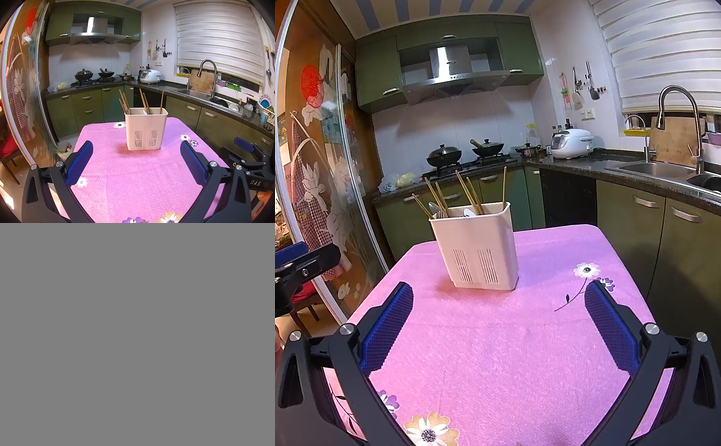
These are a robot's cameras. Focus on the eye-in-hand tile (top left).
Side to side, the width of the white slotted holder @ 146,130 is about 135 mm.
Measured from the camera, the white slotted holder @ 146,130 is 361 mm away.
